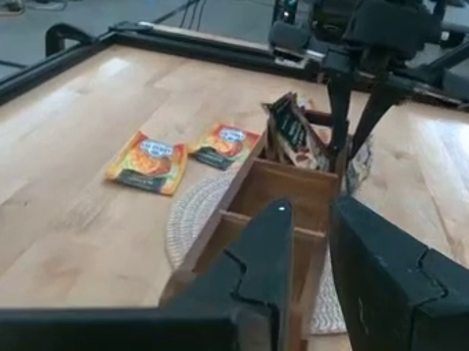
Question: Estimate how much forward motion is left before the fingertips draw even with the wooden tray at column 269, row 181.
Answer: 0.227 meters

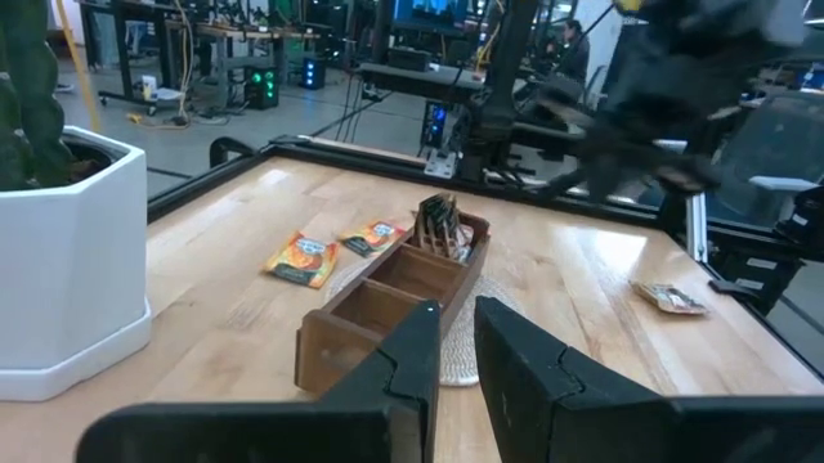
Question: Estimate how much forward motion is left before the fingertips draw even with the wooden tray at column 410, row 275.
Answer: 0.256 meters

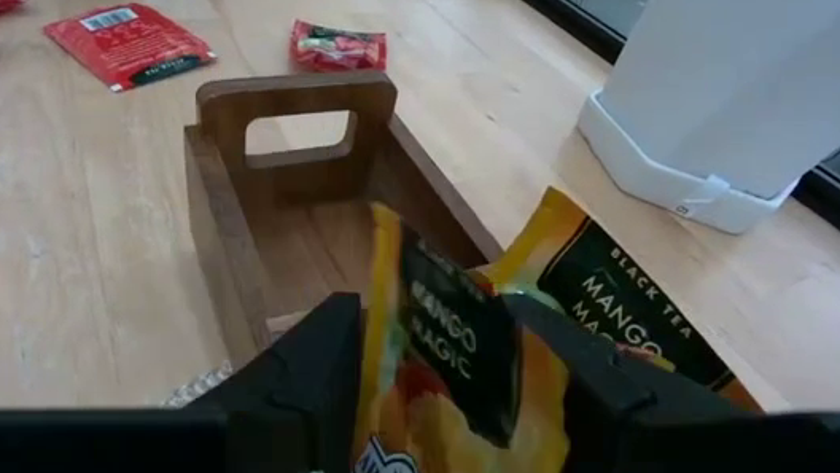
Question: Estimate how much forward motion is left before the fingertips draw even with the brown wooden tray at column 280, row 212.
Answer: 0.094 meters

